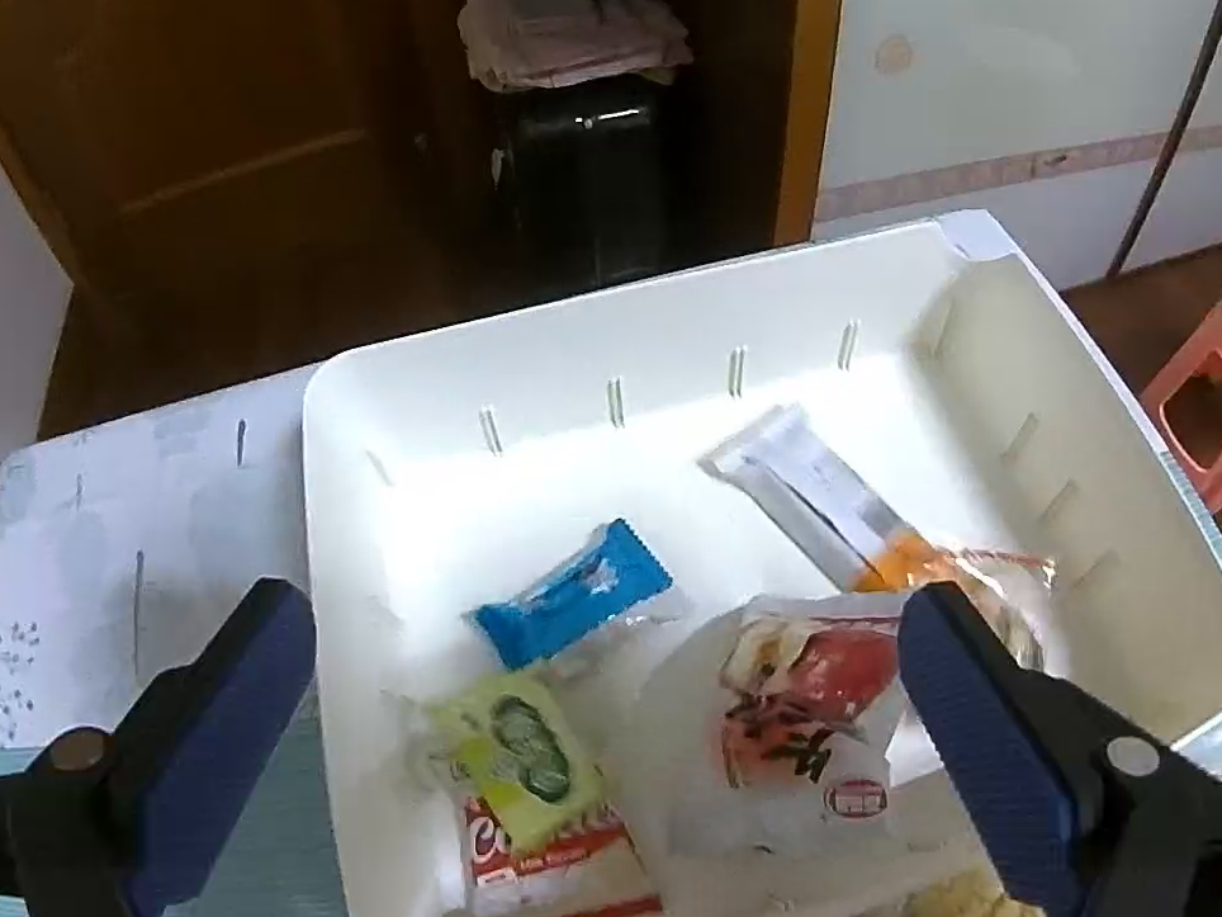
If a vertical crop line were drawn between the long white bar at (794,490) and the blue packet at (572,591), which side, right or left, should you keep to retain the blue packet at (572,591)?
Left

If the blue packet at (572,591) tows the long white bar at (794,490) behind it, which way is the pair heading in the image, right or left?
Left

